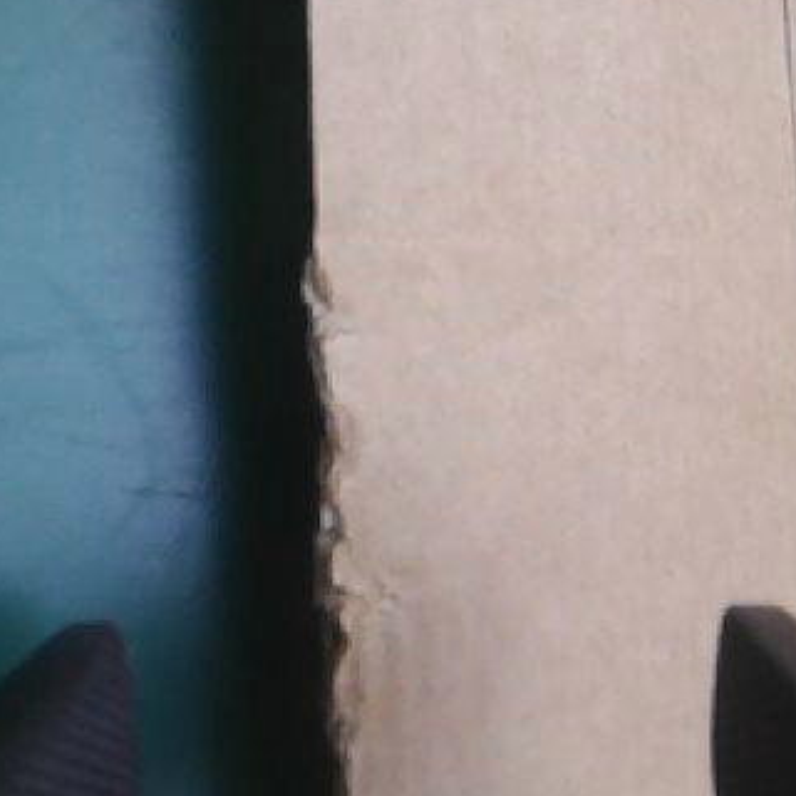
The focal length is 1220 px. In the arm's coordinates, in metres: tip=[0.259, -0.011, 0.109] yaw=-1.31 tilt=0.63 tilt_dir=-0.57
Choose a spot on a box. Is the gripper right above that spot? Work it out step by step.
Box: at (621, 343)
Where the gripper would land: (294, 653)
Gap right in the image ~ 0.048 m
Gap up in the image ~ 0.037 m
Image right, in the arm's axes = (cos(yaw), sin(yaw)) = (cos(-1.31), sin(-1.31)) = (0.258, -0.966)
Image up, in the arm's axes = (-sin(yaw), cos(yaw)) = (0.966, 0.258)
Move = gap right * image right + gap up * image up = 0.048 * (0.258, -0.966) + 0.037 * (0.966, 0.258) = (0.048, -0.037) m
New position = tip + move = (0.259, -0.011) + (0.048, -0.037) = (0.307, -0.048) m
Length of the move = sqrt(0.048**2 + (-0.037)**2) = 0.061 m
Lined up (within 0.02 m)? 0.061 >= 0.02, so no
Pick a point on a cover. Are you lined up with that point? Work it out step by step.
Cover: at (571, 393)
Where the gripper would land: (294, 653)
Gap right in the image ~ 0.039 m
Gap up in the image ~ 0.031 m
Image right, in the arm's axes = (cos(yaw), sin(yaw)) = (cos(-1.31), sin(-1.31)) = (0.258, -0.966)
Image up, in the arm's axes = (-sin(yaw), cos(yaw)) = (0.966, 0.258)
Move = gap right * image right + gap up * image up = 0.039 * (0.258, -0.966) + 0.031 * (0.966, 0.258) = (0.040, -0.030) m
New position = tip + move = (0.259, -0.011) + (0.040, -0.030) = (0.299, -0.041) m
Length of the move = sqrt(0.040**2 + (-0.030)**2) = 0.050 m
Lined up (within 0.02 m)? 0.050 >= 0.02, so no
